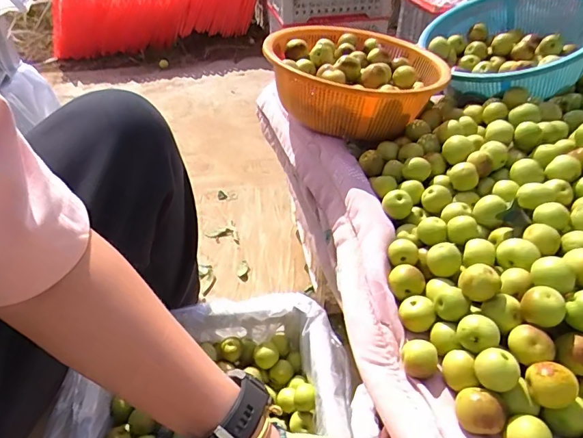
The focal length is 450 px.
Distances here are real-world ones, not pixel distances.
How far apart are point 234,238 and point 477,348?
0.766m

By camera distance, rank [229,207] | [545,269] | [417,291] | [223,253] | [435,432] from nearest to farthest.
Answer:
[435,432] → [545,269] → [417,291] → [223,253] → [229,207]

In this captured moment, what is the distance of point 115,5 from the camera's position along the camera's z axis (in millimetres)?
2018

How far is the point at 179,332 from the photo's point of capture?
315mm

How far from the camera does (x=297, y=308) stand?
59.6cm

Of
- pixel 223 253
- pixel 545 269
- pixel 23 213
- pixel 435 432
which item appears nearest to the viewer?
pixel 23 213

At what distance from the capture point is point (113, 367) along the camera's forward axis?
0.971 feet

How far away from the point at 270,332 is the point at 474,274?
324 mm

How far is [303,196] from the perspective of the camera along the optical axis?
656mm

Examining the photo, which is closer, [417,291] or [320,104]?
[417,291]

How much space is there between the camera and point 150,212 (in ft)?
1.453

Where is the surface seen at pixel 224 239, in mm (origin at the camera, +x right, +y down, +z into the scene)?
(-162, 49, 1082)

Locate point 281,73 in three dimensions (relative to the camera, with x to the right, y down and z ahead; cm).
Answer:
(-1.4, -20.1, 61.9)

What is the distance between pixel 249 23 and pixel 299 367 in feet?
7.976

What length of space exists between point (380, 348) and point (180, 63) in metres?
1.994

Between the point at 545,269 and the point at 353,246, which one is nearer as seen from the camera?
the point at 545,269

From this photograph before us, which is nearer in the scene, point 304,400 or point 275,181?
point 304,400

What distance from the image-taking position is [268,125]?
2.633 feet

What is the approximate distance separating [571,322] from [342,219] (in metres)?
0.257

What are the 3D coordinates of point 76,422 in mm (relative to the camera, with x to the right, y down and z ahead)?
(-229, 216, 477)

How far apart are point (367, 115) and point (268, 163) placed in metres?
0.715

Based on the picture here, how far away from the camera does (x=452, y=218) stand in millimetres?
477

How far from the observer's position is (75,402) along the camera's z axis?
0.500 meters
